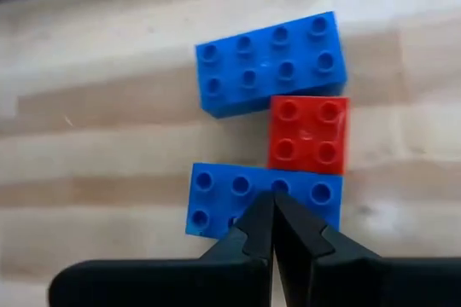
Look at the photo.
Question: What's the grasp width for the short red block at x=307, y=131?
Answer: 0.033 metres

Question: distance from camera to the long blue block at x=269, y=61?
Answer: 0.121 metres

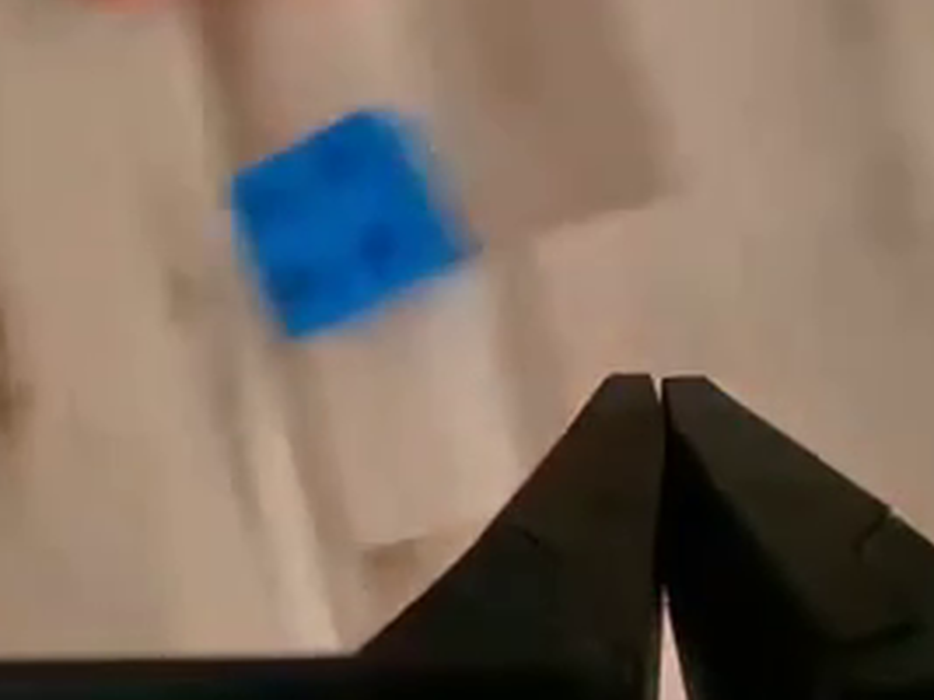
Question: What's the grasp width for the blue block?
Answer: 0.039 metres

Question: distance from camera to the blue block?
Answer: 0.206 metres

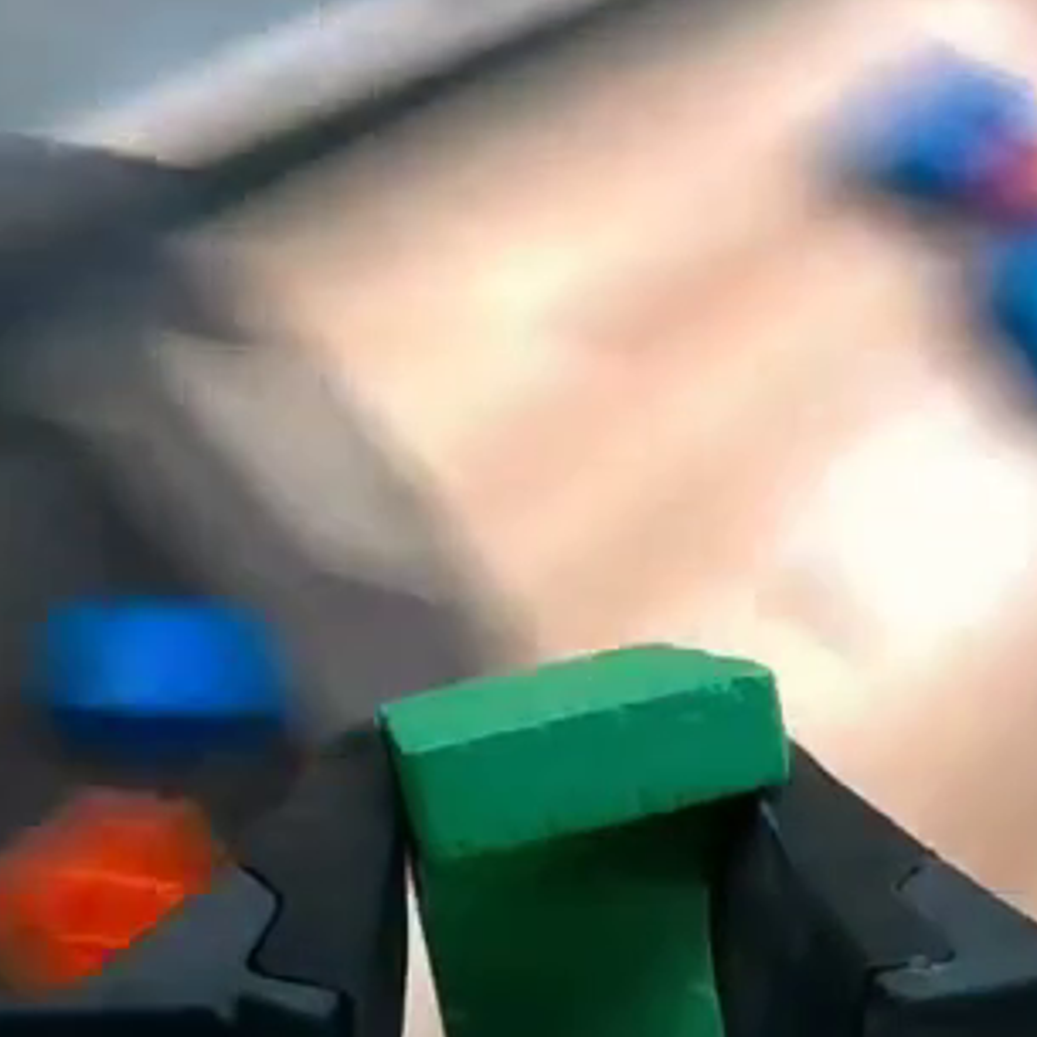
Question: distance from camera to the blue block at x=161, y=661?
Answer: 0.207 metres

